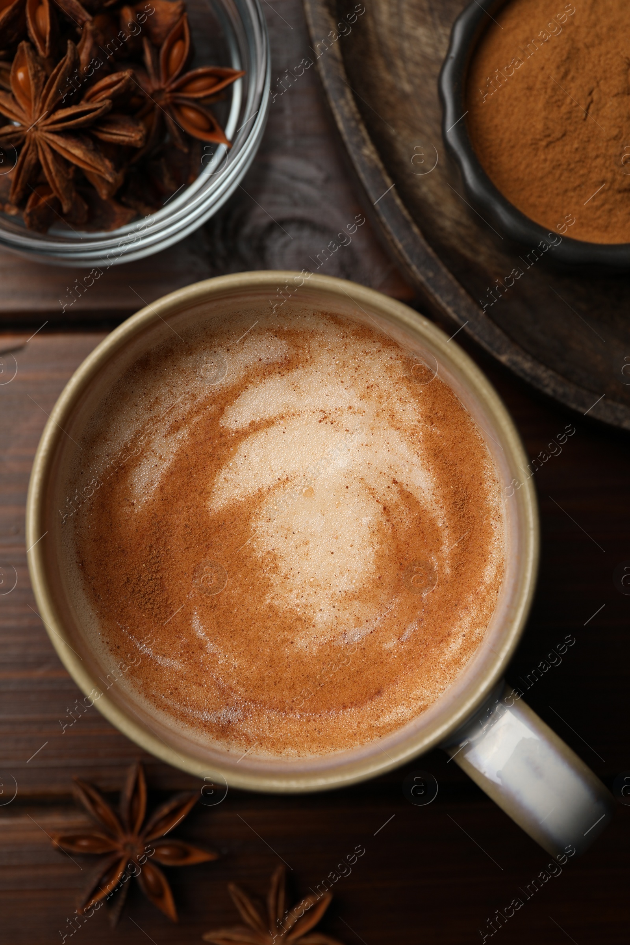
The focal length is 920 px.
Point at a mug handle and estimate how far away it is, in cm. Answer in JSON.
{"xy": [532, 774], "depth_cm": 14.5}
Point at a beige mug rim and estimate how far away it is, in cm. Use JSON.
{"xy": [392, 315], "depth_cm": 14.7}
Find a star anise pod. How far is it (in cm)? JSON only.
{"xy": [132, 843], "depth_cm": 20.3}
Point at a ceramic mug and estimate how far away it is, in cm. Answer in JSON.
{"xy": [475, 692], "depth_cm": 14.5}
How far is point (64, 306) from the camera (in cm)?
19.4
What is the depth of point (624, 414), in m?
0.18
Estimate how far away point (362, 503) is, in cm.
16.9
